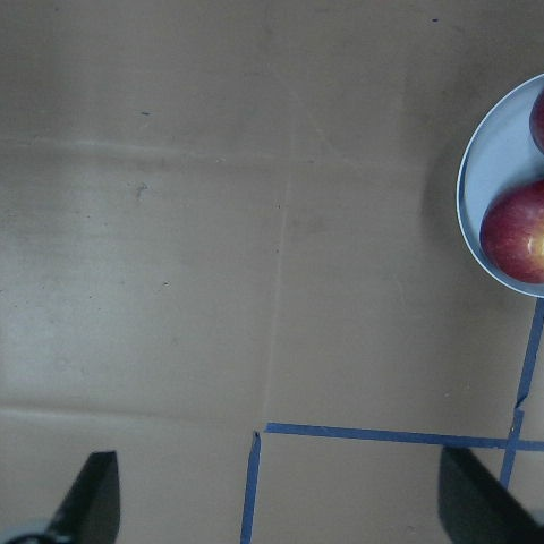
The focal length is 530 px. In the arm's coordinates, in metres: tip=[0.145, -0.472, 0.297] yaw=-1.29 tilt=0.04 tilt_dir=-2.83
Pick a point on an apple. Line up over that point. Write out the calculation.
Apple: at (537, 237)
Where the gripper would land: (253, 290)
Gap right in the image ≈ 0.203 m
Gap up in the image ≈ 0.048 m
Image right, in the arm's axes = (cos(yaw), sin(yaw)) = (cos(-1.29), sin(-1.29)) = (0.277, -0.961)
Image up, in the arm's axes = (-sin(yaw), cos(yaw)) = (0.961, 0.277)
Move = gap right × image right + gap up × image up = 0.203 × (0.277, -0.961) + 0.048 × (0.961, 0.277) = (0.102, -0.182) m
Target = tip + move = (0.145, -0.472) + (0.102, -0.182) = (0.247, -0.654) m
Distance to move = √(0.102² + (-0.182)²) = 0.209 m
Lined up before moving (within 0.02 m)? 0.209 ≥ 0.02, so no
